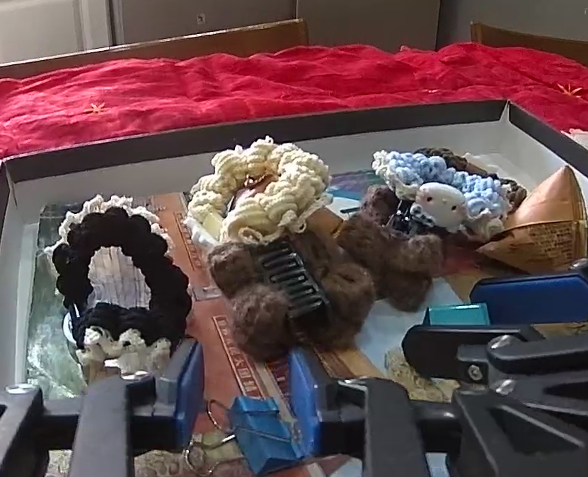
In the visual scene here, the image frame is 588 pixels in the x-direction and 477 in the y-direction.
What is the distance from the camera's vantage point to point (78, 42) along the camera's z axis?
4.688 feet

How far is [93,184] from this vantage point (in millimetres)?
254

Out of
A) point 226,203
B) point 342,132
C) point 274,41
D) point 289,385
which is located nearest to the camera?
point 289,385

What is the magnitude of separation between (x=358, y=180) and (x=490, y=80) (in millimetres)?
279

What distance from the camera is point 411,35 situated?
4.652 feet

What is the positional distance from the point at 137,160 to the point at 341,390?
193 millimetres

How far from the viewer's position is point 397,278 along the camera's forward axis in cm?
20.6

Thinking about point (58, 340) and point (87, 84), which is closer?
point (58, 340)

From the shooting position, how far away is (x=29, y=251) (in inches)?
8.77

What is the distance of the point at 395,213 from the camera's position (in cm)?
22.0

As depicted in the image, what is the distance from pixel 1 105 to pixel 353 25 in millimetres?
1145

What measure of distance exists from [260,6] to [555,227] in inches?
46.82

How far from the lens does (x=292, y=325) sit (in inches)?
6.96

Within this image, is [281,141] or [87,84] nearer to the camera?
[281,141]

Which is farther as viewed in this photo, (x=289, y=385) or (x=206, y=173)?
(x=206, y=173)

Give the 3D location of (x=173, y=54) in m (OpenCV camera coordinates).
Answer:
(-0.133, -0.206, 0.553)

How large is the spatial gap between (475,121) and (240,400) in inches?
9.79

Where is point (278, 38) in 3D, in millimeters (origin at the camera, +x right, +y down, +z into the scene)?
(-15, -223, 559)

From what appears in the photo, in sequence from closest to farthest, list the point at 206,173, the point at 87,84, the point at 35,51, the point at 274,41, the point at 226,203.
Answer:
1. the point at 226,203
2. the point at 206,173
3. the point at 87,84
4. the point at 274,41
5. the point at 35,51

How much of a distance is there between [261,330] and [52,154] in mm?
149

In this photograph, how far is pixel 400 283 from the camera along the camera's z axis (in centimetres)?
20.6

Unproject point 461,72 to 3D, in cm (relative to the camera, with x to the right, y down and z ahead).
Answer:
(16.9, -16.4, 48.8)

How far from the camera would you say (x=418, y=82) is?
460mm
